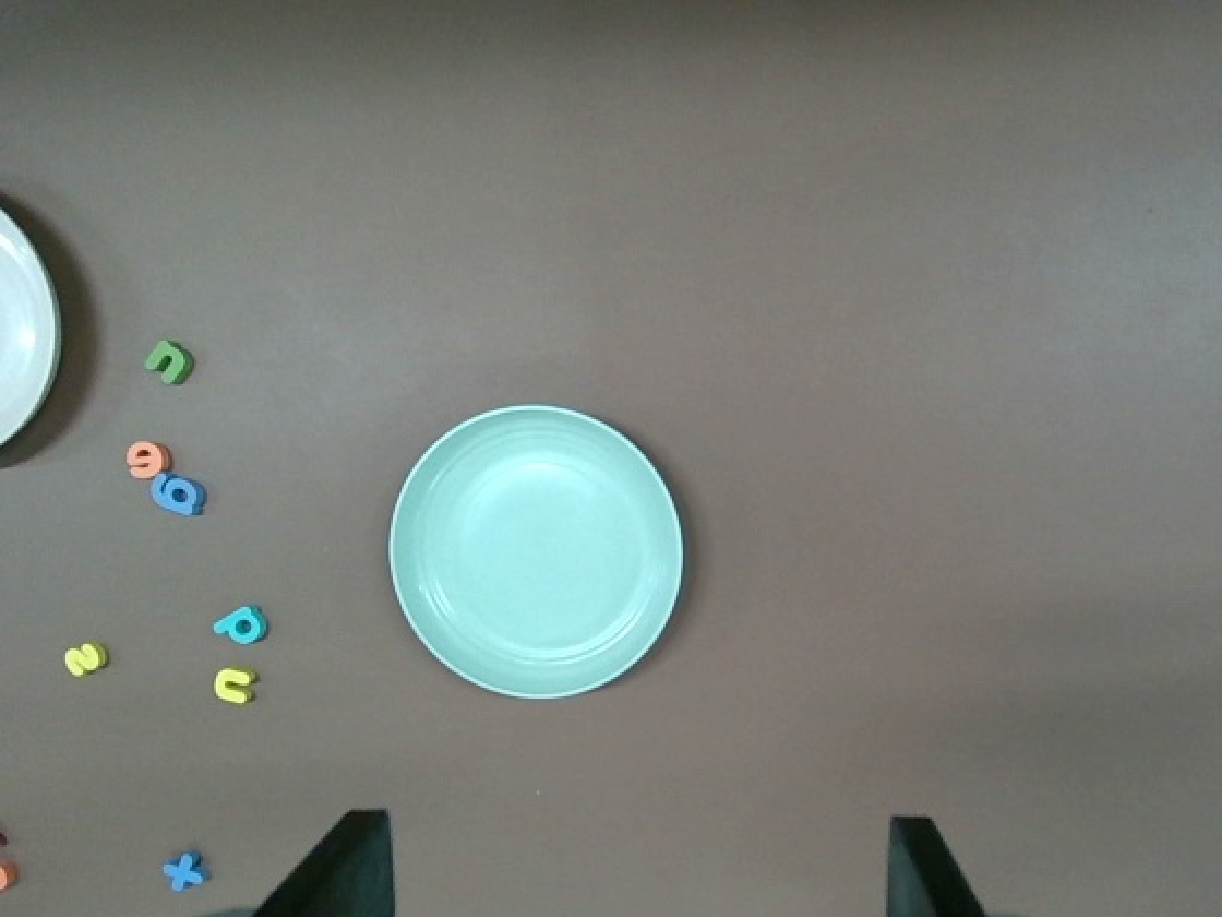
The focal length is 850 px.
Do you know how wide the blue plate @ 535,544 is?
19.8 cm
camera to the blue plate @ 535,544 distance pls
58.6 cm
